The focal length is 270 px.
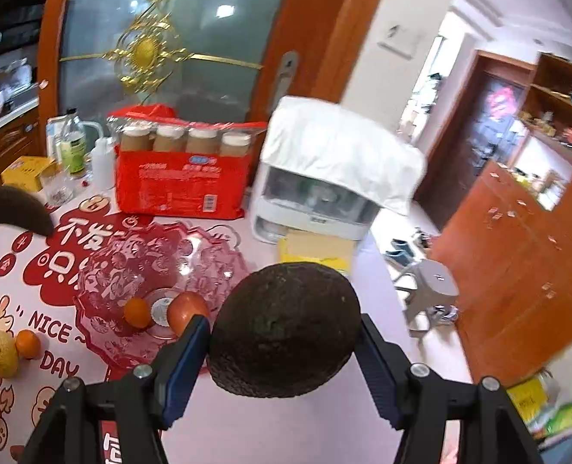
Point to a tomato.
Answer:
(186, 312)

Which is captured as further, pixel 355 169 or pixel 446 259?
pixel 446 259

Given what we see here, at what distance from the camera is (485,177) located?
4.947 ft

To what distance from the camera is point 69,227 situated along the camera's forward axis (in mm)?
416

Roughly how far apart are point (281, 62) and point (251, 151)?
8.46 inches

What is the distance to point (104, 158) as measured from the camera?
0.489m

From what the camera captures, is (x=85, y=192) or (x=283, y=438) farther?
(x=85, y=192)

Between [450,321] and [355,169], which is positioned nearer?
[355,169]

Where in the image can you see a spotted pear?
(1,353)

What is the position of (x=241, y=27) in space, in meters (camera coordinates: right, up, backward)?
(-0.094, 0.453, -0.446)

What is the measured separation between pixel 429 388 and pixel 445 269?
1496mm

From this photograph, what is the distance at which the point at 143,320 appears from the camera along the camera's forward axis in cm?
31.6

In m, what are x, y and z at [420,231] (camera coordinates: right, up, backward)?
(1.230, 0.016, -2.194)

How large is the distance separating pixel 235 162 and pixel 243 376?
0.456 metres

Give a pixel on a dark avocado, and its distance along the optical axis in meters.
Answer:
(286,331), 0.082 meters

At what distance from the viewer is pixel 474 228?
1567 millimetres

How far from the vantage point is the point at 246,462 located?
0.234 metres

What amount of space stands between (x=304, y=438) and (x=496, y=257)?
1727mm

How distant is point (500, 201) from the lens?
135.5cm

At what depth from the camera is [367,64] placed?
465mm

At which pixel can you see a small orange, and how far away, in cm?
(137, 312), 31.3 cm

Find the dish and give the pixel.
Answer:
(210, 267)
